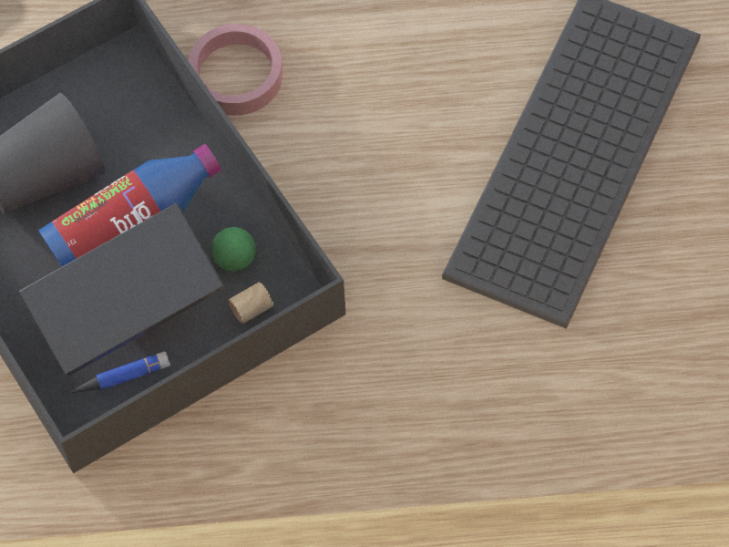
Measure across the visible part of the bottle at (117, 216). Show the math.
Physical size: about 17.6 cm
Opposite edges: (55, 255), (213, 156)
Apparent size = sqrt((213 - 55)^2 + (255 - 156)^2) = 186 px
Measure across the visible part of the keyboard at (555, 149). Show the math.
Physical size: about 13.0 cm
Opposite edges: (514, 130), (632, 184)
Apparent size = sqrt((632 - 514)^2 + (184 - 130)^2) = 130 px
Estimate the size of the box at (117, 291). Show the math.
Physical size: about 16.6 cm
Opposite edges: (43, 333), (201, 245)
Apparent size = sqrt((201 - 43)^2 + (333 - 245)^2) = 181 px
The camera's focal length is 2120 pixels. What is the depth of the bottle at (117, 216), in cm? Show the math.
Distance = focal length * physical size / apparent size = 2120 * 17.6 / 186 = 200.6 cm
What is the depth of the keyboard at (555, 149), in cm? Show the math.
Distance = focal length * physical size / apparent size = 2120 * 13.0 / 130 = 212.0 cm
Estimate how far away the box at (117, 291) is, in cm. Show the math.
Distance = focal length * physical size / apparent size = 2120 * 16.6 / 181 = 194.4 cm
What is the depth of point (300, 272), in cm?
205.2
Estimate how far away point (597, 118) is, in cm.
210.7
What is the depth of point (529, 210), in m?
2.062
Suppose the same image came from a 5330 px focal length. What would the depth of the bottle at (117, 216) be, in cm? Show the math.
Distance = focal length * physical size / apparent size = 5330 * 17.6 / 186 = 504.3 cm
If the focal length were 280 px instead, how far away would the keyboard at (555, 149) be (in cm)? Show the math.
Distance = focal length * physical size / apparent size = 280 * 13.0 / 130 = 28.0 cm
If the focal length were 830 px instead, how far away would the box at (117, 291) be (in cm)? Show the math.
Distance = focal length * physical size / apparent size = 830 * 16.6 / 181 = 76.1 cm
